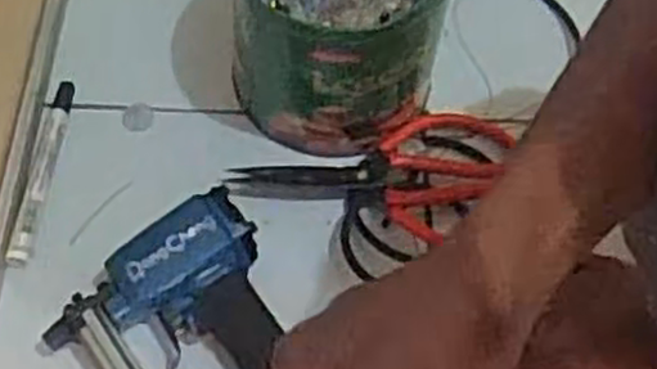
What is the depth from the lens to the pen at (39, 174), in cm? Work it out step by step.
Edge pixels: (65, 81), (13, 267)
Actual span across the line of sight ≈ 13.6 cm
Span in pixels = √((65 - 13)² + (267 - 81)²) = 193 px
Focal length ≈ 960 px
Depth = focal length · actual span / span in pixels = 960 · 13.6 / 193 = 67.6 cm
